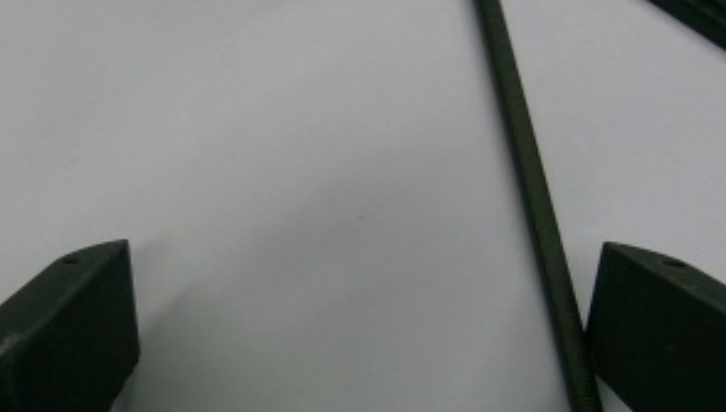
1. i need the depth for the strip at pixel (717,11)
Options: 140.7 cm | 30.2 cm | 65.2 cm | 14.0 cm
14.0 cm
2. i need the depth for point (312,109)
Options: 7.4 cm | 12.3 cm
12.3 cm
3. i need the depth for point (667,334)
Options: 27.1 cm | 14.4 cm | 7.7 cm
7.7 cm
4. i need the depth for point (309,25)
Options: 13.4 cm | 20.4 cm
13.4 cm
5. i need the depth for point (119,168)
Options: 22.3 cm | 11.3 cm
11.3 cm
